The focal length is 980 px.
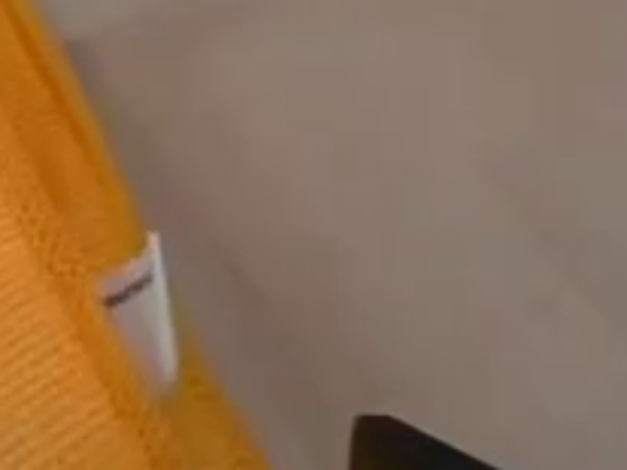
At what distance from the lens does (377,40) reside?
0.172m

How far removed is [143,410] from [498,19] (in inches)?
3.55

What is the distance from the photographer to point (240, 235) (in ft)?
0.503

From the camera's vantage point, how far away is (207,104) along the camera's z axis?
164 mm

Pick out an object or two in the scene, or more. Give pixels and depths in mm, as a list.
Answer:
- small white tag [137, 313]: 141 mm

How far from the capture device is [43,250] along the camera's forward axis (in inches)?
5.68

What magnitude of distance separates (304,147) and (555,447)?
58 millimetres

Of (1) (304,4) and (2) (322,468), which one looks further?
(1) (304,4)

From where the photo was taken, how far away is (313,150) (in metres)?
0.161

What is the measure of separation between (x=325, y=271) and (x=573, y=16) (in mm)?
62

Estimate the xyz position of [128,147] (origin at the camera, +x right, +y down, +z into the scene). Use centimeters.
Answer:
(-3.0, -1.4, 15.9)

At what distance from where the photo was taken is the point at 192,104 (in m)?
0.164

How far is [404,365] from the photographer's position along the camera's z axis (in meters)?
0.146

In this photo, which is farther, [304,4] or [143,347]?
[304,4]

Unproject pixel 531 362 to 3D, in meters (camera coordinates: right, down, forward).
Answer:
(0.030, 0.018, 0.148)

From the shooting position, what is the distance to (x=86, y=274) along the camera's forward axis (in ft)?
0.464

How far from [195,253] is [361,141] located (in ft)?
0.107
